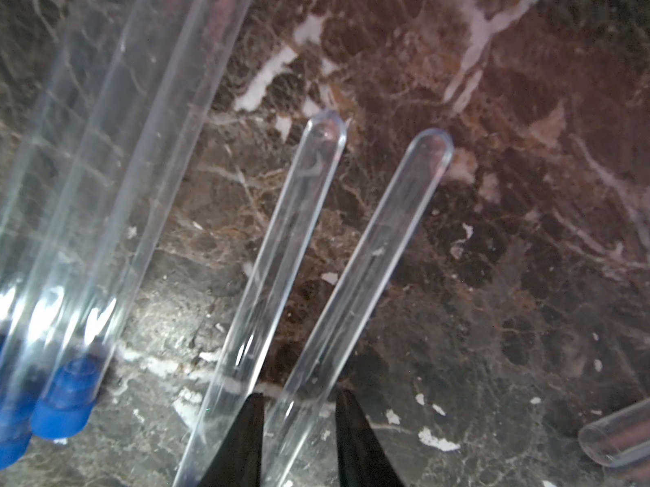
1. Pixel x=498, y=419 vs pixel x=312, y=91: is the first one farther from the camera? Reply YES or NO.
YES
2. which is nearer, pixel x=156, y=364 or pixel x=542, y=281
Use a full sentence.
Checking pixel x=156, y=364 against pixel x=542, y=281, the one with less depth is pixel x=156, y=364.
3. So how far is pixel x=156, y=364 from pixel x=392, y=61 in cm? Tell me briefly.
Straight-line distance, pixel x=156, y=364 to pixel x=392, y=61: 12.9cm.
4. How far from the camera would you say pixel x=392, y=61 is in cm? Use a full sentence.
Pixel x=392, y=61 lies at roughly 9.6cm from the camera.
5. Range to pixel x=159, y=412 in cm? Use a full sentence.
Pixel x=159, y=412 lies at roughly 9.4cm from the camera.
6. If I drew a straight line from pixel x=312, y=91 to pixel x=159, y=412, how long would it be in cm? Tell me briefly.
Straight-line distance, pixel x=312, y=91 to pixel x=159, y=412: 12.1cm.
